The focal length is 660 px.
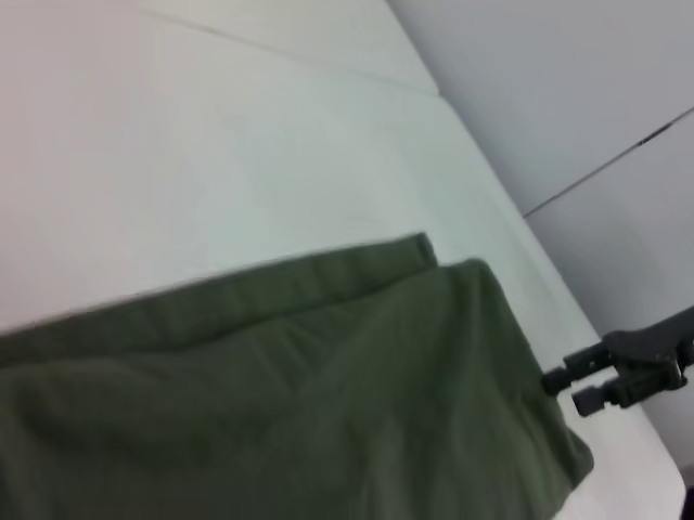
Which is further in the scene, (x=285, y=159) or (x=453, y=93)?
(x=453, y=93)

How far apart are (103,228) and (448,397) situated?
0.863 ft

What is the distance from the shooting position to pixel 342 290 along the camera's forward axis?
0.449 meters

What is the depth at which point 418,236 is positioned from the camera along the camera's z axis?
1.850ft

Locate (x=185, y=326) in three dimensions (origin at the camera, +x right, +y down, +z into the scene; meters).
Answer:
(-0.076, 0.031, 0.329)

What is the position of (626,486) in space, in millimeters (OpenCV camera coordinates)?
(280, 218, 652)

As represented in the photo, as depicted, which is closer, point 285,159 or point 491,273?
point 285,159

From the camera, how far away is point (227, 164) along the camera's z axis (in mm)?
433

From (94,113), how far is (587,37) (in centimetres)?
66.5

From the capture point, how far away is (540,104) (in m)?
0.867

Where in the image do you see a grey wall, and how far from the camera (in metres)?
(563, 86), 0.849 metres

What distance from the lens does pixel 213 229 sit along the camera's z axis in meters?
0.386

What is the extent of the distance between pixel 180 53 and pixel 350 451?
292 mm

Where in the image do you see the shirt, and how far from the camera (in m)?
[324,412], 0.372 m

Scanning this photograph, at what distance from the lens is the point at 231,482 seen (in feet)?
0.977

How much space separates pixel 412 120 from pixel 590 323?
13.89 inches

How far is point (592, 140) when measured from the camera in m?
0.841

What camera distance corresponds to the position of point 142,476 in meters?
0.264

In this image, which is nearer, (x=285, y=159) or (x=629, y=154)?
(x=285, y=159)
